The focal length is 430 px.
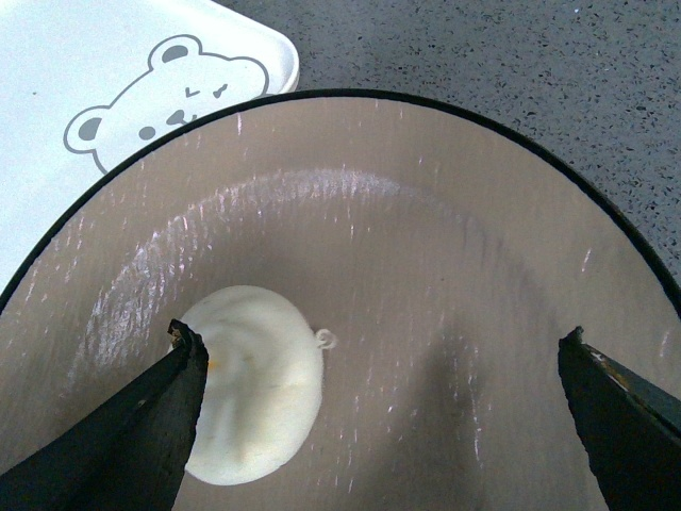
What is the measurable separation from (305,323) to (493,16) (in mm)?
203

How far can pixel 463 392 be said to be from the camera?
131mm

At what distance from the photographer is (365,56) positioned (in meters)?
0.235

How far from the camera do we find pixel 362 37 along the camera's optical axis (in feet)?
0.793

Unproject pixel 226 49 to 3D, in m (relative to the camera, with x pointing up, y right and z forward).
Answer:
(0.129, -0.069, 0.256)

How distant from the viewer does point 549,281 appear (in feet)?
0.419

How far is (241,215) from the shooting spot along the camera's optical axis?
167mm

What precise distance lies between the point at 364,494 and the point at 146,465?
0.072 meters

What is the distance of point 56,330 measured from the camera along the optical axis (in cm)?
14.7

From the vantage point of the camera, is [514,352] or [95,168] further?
[95,168]

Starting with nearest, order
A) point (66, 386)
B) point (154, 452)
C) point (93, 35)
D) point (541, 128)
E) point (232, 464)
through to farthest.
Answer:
point (154, 452) → point (232, 464) → point (66, 386) → point (541, 128) → point (93, 35)

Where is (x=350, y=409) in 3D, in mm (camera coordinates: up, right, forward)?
(-47, 3, 135)

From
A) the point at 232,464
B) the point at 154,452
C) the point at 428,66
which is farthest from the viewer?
the point at 428,66

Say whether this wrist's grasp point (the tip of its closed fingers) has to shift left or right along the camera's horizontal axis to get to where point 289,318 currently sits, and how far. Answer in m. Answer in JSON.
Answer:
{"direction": "left", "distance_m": 0.026}

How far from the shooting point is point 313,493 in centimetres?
12.6

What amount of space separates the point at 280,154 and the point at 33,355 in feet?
0.364

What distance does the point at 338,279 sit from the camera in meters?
0.156

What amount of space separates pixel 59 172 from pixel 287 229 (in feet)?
0.512

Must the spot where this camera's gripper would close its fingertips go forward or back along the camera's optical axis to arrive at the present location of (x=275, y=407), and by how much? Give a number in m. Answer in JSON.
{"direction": "forward", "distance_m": 0.023}

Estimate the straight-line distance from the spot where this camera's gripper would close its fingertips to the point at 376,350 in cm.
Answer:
4.1

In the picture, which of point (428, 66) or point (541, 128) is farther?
point (428, 66)

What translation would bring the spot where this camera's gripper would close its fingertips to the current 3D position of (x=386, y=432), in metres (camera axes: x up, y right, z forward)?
(-0.031, 0.006, 0.029)

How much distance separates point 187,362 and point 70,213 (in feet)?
0.346

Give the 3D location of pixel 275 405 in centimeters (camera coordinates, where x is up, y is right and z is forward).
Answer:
(-4.2, -1.9, 12.5)

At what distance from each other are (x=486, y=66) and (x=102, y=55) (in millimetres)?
239

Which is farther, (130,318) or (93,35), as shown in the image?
(93,35)

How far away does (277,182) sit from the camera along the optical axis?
0.166m
